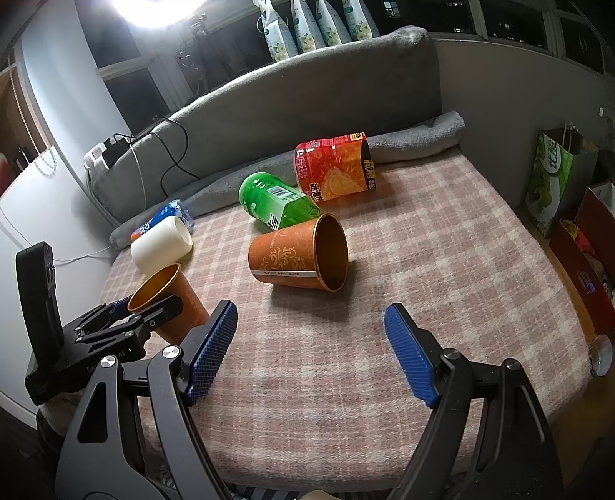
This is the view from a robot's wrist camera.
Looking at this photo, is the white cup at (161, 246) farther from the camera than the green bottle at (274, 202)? Yes.
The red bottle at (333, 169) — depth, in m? Depth: 0.274 m.
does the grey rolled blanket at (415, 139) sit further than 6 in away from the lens Yes.
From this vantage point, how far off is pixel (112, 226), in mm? Approximately 539 mm.
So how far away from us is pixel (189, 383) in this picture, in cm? 6.3 cm or so.
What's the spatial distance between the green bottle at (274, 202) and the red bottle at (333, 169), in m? About 0.080 m.
